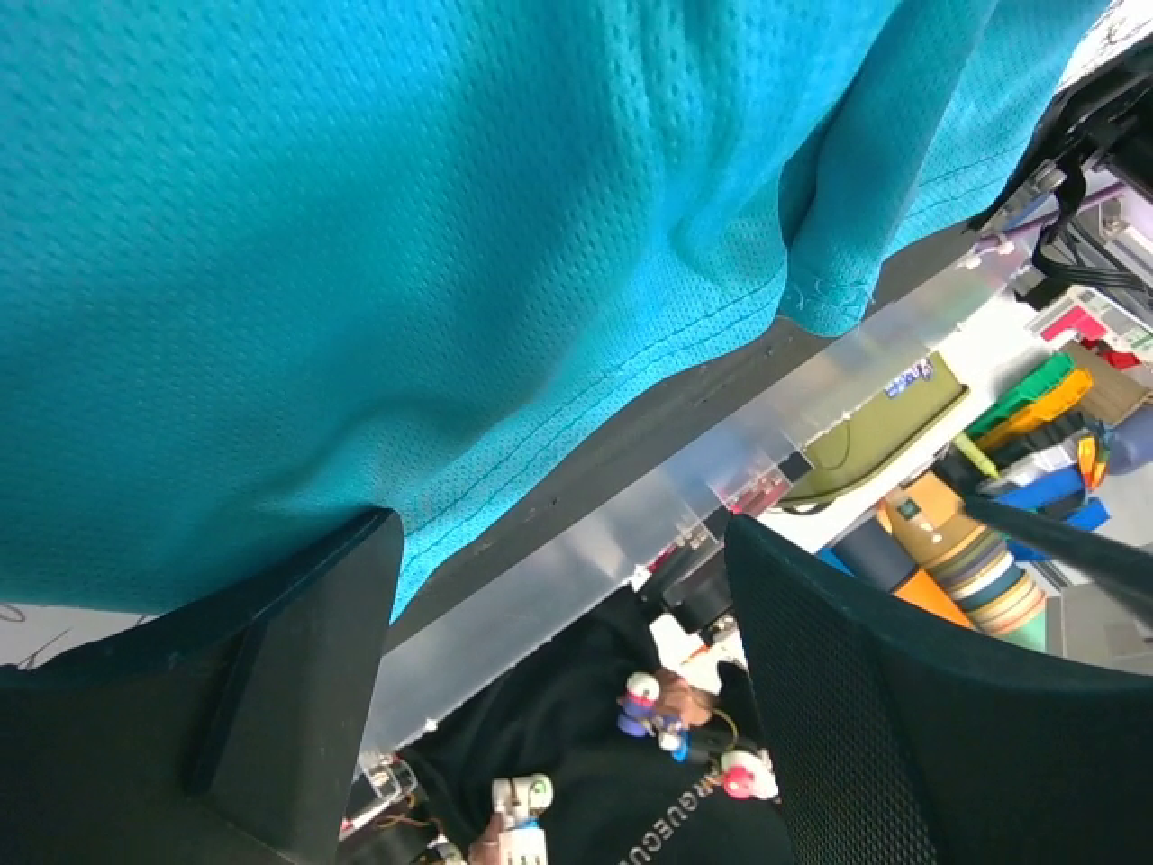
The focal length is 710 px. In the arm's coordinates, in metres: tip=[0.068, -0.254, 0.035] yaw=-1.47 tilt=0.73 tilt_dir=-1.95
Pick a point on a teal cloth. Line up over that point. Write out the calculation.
Teal cloth: at (346, 256)
Where the gripper would land: (515, 474)
Error right in the image ~ -0.012 m
Error up in the image ~ 0.081 m
Image right, in the arm's axes = (cos(yaw), sin(yaw)) = (cos(-1.47), sin(-1.47)) = (0.101, -0.995)
Image up, in the arm's axes = (-sin(yaw), cos(yaw)) = (0.995, 0.101)
Move = error right * image right + error up * image up = -0.012 * (0.101, -0.995) + 0.081 * (0.995, 0.101) = (0.079, 0.020) m
Target = tip + move = (0.068, -0.254) + (0.079, 0.020) = (0.147, -0.234) m
Length of the move = sqrt(0.079**2 + 0.020**2) = 0.081 m
Lined up before the move (within 0.02 m)? 0.081 >= 0.02, so no
